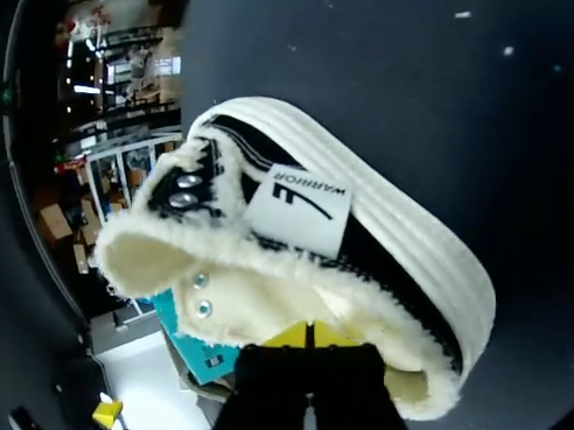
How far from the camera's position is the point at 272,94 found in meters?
0.168

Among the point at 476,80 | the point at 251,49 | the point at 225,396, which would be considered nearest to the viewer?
the point at 476,80

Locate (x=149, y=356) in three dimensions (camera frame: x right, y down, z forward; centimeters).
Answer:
(-220.5, 214.8, 292.2)

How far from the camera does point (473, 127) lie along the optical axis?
0.225 ft

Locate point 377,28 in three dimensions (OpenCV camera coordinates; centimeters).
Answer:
(4.0, -9.0, 8.6)

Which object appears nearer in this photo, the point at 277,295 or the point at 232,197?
the point at 232,197

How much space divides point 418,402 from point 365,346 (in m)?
0.038

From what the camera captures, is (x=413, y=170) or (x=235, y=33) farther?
(x=235, y=33)

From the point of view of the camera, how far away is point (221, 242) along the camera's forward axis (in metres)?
0.070

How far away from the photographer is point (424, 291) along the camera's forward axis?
0.068 meters

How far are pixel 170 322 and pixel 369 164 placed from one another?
445 mm

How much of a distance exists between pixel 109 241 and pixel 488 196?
6.13 inches

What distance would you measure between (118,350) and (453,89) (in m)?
4.369

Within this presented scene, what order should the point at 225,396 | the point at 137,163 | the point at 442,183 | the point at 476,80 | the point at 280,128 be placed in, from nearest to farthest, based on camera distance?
the point at 476,80
the point at 442,183
the point at 280,128
the point at 225,396
the point at 137,163

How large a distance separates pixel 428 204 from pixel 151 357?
4.202 meters

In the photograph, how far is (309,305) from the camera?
12.2cm

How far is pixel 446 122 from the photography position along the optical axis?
78 mm

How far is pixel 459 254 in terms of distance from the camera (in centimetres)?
7.8

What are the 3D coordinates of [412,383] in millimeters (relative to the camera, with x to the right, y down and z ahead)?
(51, 71, 74)

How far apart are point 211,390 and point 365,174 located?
7.229ft

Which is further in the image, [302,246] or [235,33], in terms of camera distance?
[235,33]

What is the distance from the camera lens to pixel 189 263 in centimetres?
13.2

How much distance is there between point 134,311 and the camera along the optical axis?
10.635ft
